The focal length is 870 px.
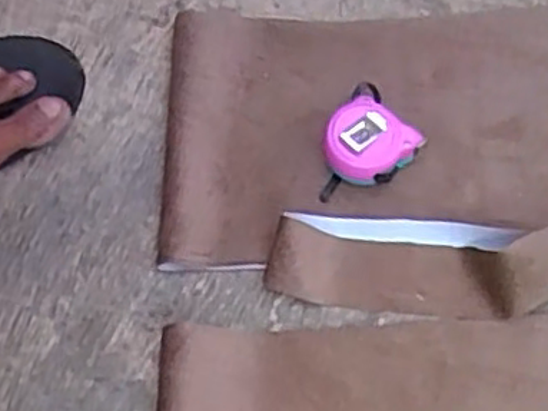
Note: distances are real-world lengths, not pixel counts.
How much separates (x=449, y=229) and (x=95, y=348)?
0.808 ft

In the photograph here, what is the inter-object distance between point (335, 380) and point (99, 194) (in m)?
0.215

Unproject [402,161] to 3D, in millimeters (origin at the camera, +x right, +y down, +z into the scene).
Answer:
(92, -32, 607)

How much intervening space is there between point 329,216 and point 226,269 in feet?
0.258

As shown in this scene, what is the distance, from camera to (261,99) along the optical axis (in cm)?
65.9

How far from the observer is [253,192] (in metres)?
0.626

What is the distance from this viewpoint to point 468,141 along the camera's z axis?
632mm

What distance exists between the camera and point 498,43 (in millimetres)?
658

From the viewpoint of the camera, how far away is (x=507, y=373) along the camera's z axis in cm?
55.1

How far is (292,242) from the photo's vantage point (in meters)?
0.579

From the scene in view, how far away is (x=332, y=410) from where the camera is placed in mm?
551

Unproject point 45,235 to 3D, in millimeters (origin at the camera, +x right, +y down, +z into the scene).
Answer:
(-156, 20, 623)

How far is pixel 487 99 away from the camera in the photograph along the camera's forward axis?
0.643 meters

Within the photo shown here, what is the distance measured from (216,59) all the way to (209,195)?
0.111 m

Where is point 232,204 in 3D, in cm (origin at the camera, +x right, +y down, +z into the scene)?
(-2.8, -0.2, 62.3)

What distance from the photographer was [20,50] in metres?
0.671
